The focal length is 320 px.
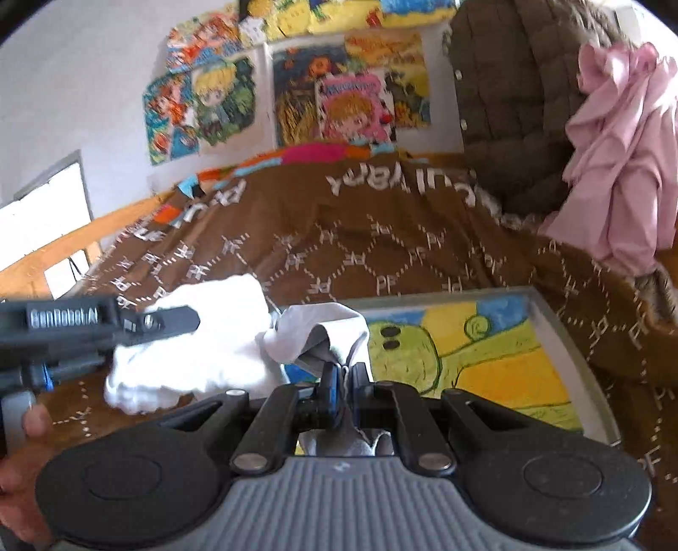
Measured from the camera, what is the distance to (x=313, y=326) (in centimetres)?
13.8

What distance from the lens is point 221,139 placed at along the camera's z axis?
988mm

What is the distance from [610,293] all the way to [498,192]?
0.460 meters

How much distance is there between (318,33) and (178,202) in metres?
0.741

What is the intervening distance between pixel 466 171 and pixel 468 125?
123 millimetres

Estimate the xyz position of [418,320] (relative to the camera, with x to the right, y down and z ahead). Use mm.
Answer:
(94, 33, 390)

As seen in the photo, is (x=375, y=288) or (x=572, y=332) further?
(x=375, y=288)

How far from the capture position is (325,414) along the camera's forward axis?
0.090 m

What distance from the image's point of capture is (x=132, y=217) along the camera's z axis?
75.1 cm

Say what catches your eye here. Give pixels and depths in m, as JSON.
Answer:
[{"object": "brown blanket", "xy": [382, 237], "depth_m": 0.496}]

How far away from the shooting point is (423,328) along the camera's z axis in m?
0.378

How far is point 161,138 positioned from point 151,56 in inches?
15.56

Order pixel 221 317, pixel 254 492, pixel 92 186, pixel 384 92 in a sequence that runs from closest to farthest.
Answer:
pixel 254 492 < pixel 221 317 < pixel 384 92 < pixel 92 186

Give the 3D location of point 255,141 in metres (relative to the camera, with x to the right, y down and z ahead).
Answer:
(-0.309, -0.538, 0.989)

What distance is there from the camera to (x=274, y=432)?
0.066 metres

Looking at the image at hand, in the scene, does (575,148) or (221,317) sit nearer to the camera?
(221,317)

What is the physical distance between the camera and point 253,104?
0.928 metres

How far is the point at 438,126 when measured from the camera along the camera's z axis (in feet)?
3.000
